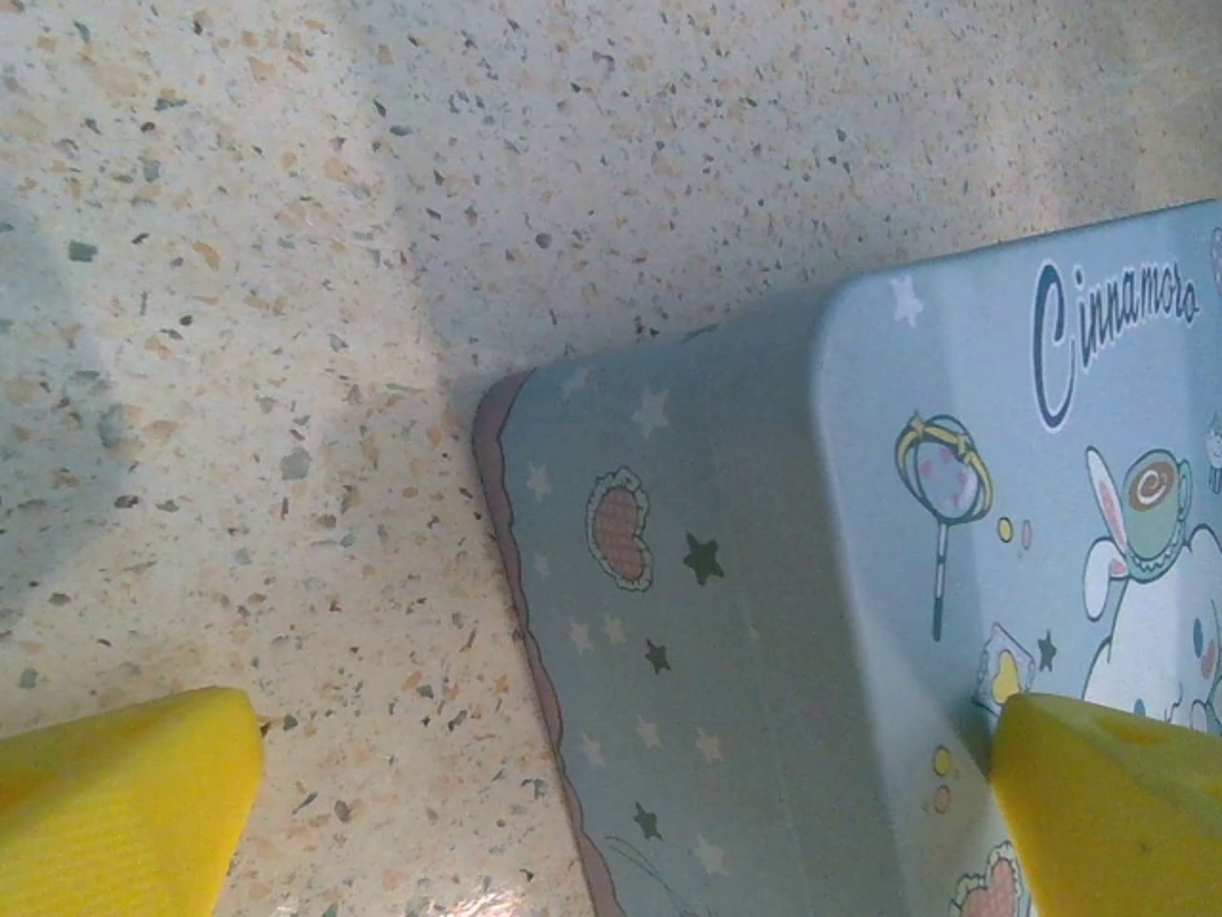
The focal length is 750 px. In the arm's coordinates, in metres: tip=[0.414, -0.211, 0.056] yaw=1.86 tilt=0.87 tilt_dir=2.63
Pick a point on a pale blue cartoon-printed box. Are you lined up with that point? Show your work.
Pale blue cartoon-printed box: at (816, 526)
Going straight down, the gripper lands at: (453, 673)
Error right in the image ~ 0.004 m
Error up in the image ~ 0.026 m
Image right, in the arm's axes = (cos(yaw), sin(yaw)) = (cos(1.86), sin(1.86)) = (-0.285, 0.958)
Image up, in the arm's axes = (-sin(yaw), cos(yaw)) = (-0.958, -0.285)
Move = error right * image right + error up * image up = 0.004 * (-0.285, 0.958) + 0.026 * (-0.958, -0.285) = (-0.026, -0.004) m
New position = tip + move = (0.414, -0.211) + (-0.026, -0.004) = (0.388, -0.215) m
Length of the move = sqrt((-0.026)**2 + (-0.004)**2) = 0.026 m
Lined up (within 0.02 m)? 0.026 >= 0.02, so no
